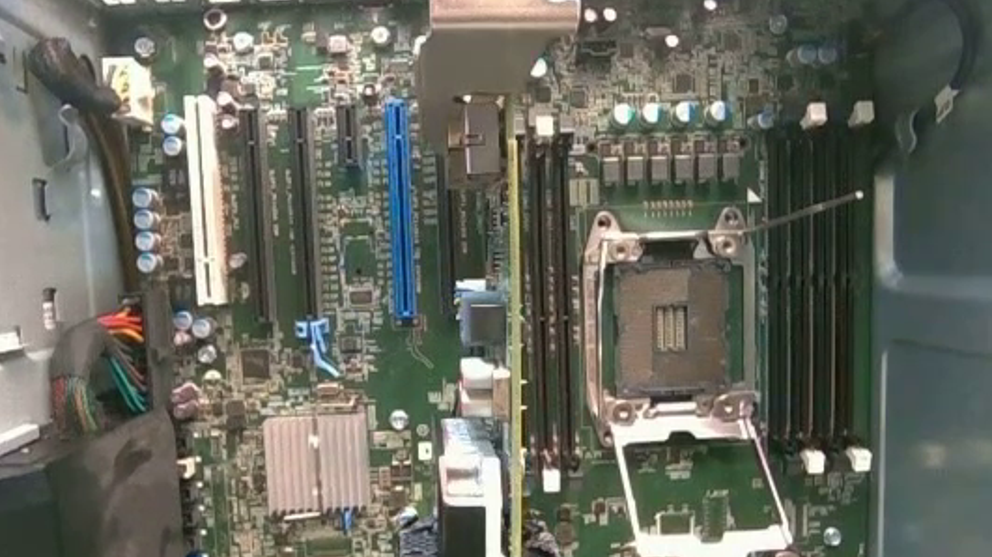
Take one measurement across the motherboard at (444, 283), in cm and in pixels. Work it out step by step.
Physical size ≈ 31.8 cm
Opposite edges: (146, 283), (869, 283)
Size in pixels = 869 − 146 = 723 px
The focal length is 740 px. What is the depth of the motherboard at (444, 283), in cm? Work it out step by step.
Depth = focal length × physical size / size in pixels = 740 × 31.8 / 723 = 32.5 cm
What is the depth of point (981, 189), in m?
0.26
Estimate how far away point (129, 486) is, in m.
0.26
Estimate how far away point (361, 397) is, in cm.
32.5
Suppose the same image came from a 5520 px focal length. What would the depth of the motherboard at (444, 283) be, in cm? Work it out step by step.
Depth = focal length × physical size / size in pixels = 5520 × 31.8 / 723 = 242.8 cm
